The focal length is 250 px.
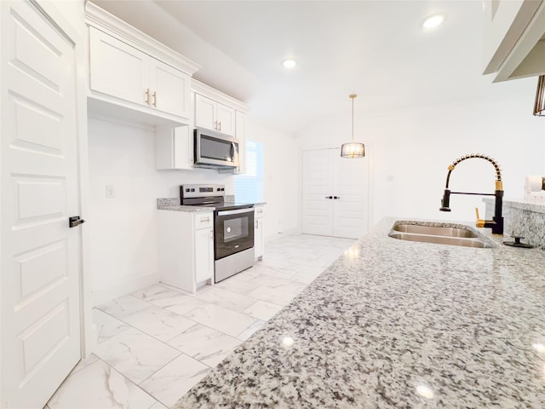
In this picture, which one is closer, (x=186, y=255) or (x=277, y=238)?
(x=186, y=255)

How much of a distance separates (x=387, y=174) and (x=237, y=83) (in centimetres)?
342

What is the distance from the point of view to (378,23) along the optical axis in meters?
2.39

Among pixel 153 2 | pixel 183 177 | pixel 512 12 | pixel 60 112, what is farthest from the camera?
pixel 183 177

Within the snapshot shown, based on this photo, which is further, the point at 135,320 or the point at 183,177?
the point at 183,177

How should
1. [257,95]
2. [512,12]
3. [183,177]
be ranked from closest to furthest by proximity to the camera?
1. [512,12]
2. [183,177]
3. [257,95]

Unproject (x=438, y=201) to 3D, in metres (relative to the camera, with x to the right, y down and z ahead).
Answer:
(3.11, -0.06, 4.61)

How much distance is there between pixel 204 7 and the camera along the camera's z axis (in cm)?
213

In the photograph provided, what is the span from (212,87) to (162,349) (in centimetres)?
311

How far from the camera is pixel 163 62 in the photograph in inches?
93.5

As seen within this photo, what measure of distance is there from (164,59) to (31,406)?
2662mm

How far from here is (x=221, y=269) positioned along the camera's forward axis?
2.95 meters

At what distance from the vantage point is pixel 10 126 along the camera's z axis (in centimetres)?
110

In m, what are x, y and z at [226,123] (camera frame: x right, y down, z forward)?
(-0.63, -1.12, 3.39)

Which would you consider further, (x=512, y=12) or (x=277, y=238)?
(x=277, y=238)

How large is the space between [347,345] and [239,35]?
2.94 meters

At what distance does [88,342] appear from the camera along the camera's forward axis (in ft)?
5.48

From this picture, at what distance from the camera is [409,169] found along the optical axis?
4797 millimetres

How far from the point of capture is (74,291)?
1.56 m

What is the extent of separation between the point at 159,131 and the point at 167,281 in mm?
1726

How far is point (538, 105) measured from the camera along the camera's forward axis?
1.11 meters

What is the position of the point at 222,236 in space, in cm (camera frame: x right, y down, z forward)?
(-60, 38, 295)

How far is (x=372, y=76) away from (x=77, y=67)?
3.44m
